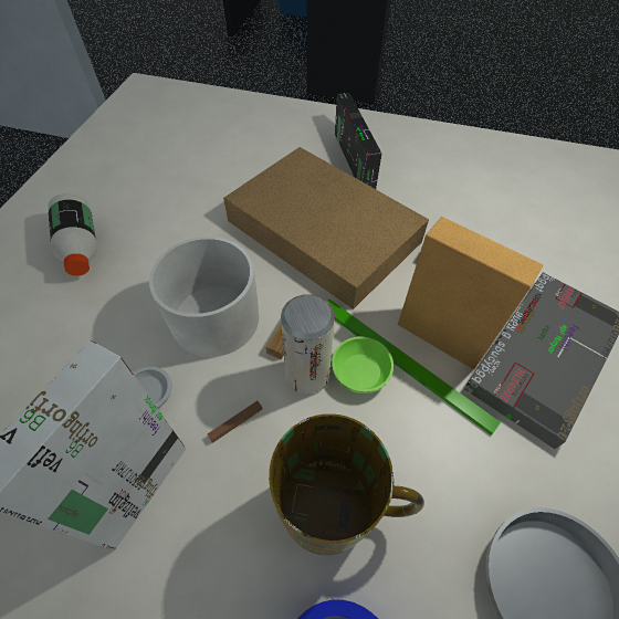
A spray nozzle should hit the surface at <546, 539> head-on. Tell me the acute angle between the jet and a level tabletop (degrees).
~90°
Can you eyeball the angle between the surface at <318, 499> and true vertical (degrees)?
~90°
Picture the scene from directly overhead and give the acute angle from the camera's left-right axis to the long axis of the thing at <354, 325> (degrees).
~42°
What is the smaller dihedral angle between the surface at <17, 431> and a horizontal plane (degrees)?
~0°
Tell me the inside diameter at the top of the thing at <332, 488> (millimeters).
~95 millimetres
